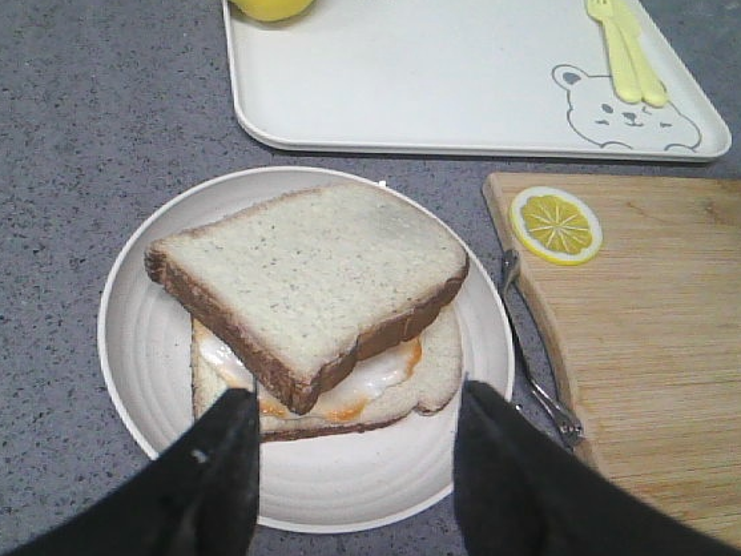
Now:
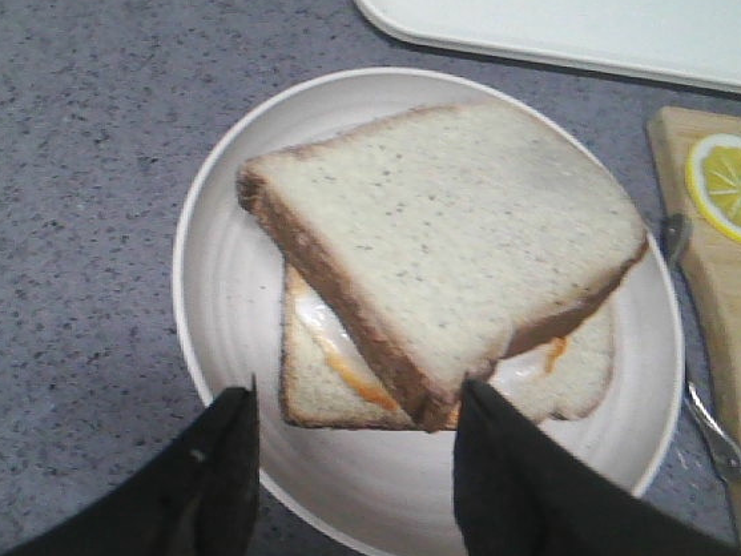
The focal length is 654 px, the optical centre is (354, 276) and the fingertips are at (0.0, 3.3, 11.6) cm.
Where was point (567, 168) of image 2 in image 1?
[407, 222]
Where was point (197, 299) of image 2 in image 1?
[121, 359]
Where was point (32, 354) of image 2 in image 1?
out of view
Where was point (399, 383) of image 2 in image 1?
[274, 381]
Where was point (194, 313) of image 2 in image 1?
[119, 370]
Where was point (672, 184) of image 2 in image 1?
[503, 229]
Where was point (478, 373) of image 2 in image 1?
[330, 363]
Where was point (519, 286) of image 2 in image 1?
[366, 304]
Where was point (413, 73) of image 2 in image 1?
[286, 169]
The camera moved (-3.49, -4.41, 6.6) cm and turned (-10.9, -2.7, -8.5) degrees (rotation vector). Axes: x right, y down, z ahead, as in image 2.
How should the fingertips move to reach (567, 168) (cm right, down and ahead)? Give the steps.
Same point in image 1: (407, 222)
Lens distortion: small
Without the rotation = (407, 222) rotated by (10.9, 2.7, 8.5) degrees = (458, 104)
Disparity in x = 458 - 567 = -109 px
Pixels from centre = 458 - 354 = 104 px
Depth = (focal length · move right - pixels from centre · move ahead) / disparity = (654 · (-3.49) - 104 · 6.6) / (-109) = (-2282.46 - 686.4) / (-109) = -2968.86 / (-109) = 27.2 cm
Right of the camera = (x - centre x) · depth / focal length = (567 - 354) · 27.2 / 654 = 8.9 cm
Down from the camera = (y - centre y) · depth / focal length = (168 - 276) · 27.2 / 654 = -4.5 cm
Offset = (right, down, depth) - fingertips = (8.9, -4.5, 27.2) - (0.0, 3.3, 11.6) = (8.9, -7.8, 15.6) cm
Would closing now pinch that exact spot? no
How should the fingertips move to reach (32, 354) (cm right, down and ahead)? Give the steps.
Same point in image 1: out of view, so can't triangulate
Depth by eye ≈ 22.9 cm
Right of the camera = (x - centre x) · depth / focal length = (32 - 354) · 22.9 / 654 = -11.3 cm
Down from the camera = (y - centre y) · depth / focal length = (354 - 276) · 22.9 / 654 = 2.7 cm
Offset = (right, down, depth) - fingertips = (-11.3, 2.7, 22.9) - (0.0, 3.3, 11.6) = (-11.3, -0.6, 11.3) cm
Would closing now pinch that exact spot? no
